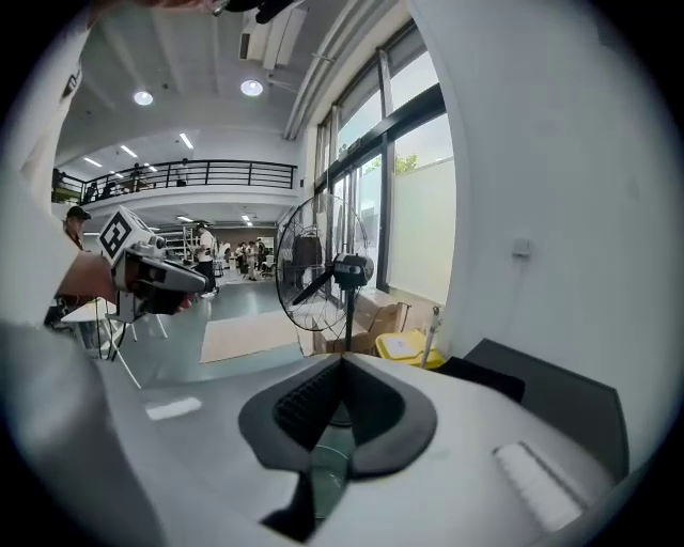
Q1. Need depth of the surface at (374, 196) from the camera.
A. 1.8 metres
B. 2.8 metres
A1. A.

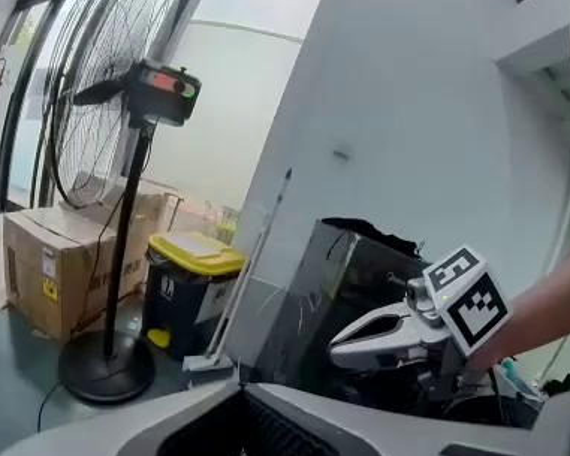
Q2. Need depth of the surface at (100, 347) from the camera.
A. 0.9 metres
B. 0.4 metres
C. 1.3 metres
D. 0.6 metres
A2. D.

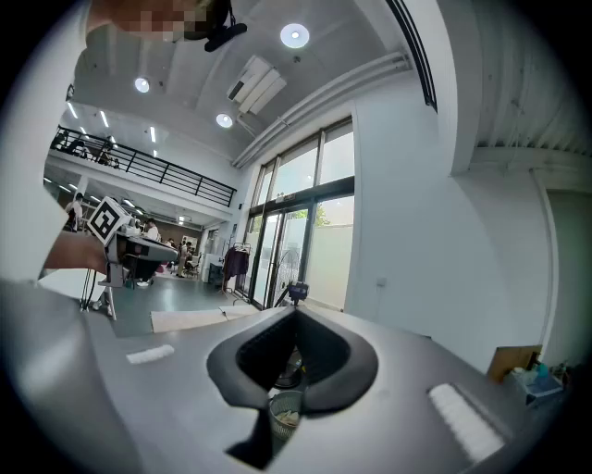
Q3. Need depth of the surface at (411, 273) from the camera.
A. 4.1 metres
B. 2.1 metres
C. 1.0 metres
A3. C.

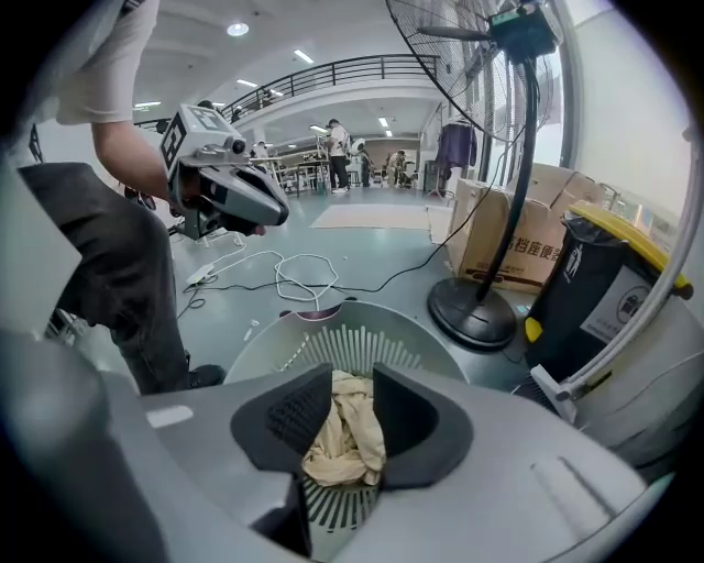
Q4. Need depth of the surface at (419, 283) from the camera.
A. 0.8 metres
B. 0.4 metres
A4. A.

